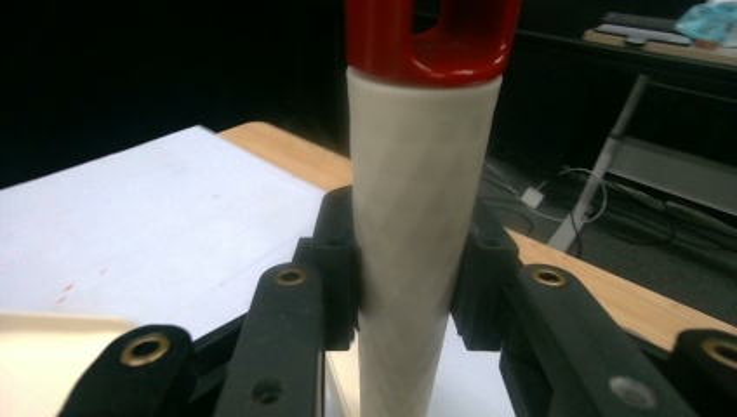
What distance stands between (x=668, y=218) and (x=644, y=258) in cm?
36.4

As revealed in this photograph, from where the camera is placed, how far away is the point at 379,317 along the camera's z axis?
0.279 feet

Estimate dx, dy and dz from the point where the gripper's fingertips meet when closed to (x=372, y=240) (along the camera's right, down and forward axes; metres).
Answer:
(-0.008, 0.000, -0.037)

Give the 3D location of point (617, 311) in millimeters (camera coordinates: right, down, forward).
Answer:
(211, 88, 317)

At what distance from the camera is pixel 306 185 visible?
16.46 inches

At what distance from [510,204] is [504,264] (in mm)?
1613

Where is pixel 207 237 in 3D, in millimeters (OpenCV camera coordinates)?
(-144, 26, 340)

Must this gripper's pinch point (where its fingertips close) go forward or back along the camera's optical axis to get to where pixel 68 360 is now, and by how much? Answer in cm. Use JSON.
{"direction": "forward", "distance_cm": 12.4}

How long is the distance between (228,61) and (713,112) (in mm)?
1482

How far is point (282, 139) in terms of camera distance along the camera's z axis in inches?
21.38

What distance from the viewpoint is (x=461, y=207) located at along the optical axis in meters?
0.071

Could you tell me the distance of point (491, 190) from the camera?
1.662m

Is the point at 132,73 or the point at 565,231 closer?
the point at 132,73

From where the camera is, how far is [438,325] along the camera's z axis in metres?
0.089

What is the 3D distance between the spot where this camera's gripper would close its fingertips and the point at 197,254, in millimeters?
261

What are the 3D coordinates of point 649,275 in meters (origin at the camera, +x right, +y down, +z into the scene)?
(0.972, 0.233, 1.295)

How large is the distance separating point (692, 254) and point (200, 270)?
174.0 cm

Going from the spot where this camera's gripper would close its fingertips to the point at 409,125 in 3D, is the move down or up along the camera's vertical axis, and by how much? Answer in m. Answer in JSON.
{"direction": "up", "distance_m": 0.020}

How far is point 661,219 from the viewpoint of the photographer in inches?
61.76

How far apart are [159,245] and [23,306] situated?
95mm

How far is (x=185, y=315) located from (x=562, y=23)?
1647mm

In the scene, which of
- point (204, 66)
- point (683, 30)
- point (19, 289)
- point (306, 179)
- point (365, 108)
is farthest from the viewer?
point (204, 66)

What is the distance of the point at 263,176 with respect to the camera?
0.428 meters

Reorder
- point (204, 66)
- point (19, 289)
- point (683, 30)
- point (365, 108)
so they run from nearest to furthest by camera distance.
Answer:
1. point (365, 108)
2. point (19, 289)
3. point (683, 30)
4. point (204, 66)

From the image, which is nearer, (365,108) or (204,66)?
(365,108)

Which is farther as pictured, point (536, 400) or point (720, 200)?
point (720, 200)

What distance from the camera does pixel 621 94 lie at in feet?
4.124
